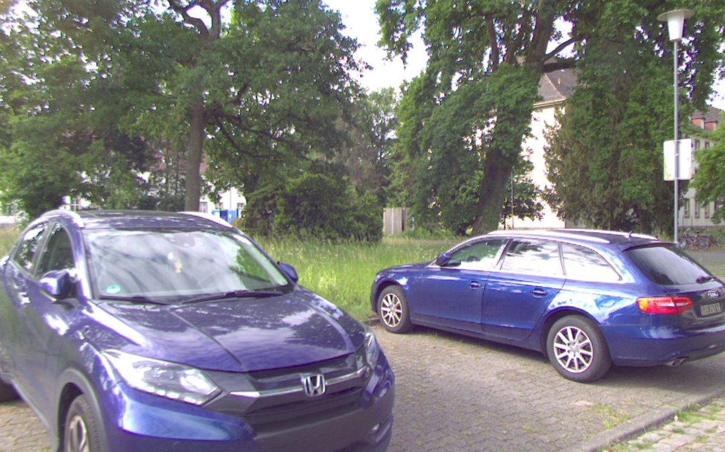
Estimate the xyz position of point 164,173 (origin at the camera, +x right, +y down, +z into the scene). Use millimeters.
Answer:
(-14683, -3781, 44120)

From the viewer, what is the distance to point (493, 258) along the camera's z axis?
276 inches

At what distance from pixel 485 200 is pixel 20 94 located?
34.4 metres

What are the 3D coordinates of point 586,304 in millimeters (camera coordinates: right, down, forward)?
(2193, 738, 5926)

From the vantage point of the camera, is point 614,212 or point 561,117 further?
point 561,117

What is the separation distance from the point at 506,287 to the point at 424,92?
960 inches

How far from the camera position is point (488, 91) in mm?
22191

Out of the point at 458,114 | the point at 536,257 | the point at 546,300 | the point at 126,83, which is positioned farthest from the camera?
the point at 458,114

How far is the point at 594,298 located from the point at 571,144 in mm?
42103

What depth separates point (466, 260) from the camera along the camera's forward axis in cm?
765

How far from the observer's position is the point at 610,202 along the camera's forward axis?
129 ft

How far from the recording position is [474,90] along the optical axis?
73.4 feet

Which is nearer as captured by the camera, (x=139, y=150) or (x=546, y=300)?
(x=546, y=300)

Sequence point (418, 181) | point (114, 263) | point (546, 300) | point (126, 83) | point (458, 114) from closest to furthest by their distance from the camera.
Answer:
point (114, 263) → point (546, 300) → point (126, 83) → point (458, 114) → point (418, 181)

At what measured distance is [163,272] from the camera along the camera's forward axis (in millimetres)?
5765

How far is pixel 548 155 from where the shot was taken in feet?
146

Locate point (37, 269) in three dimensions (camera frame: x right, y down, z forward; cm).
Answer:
(-230, 29, 421)

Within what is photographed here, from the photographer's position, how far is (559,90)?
2125 inches

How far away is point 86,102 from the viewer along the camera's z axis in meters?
21.5

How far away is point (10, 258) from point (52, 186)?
42128mm

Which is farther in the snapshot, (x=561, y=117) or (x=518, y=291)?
(x=561, y=117)

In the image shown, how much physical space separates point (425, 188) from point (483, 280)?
1889 centimetres

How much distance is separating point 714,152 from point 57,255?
5510 centimetres
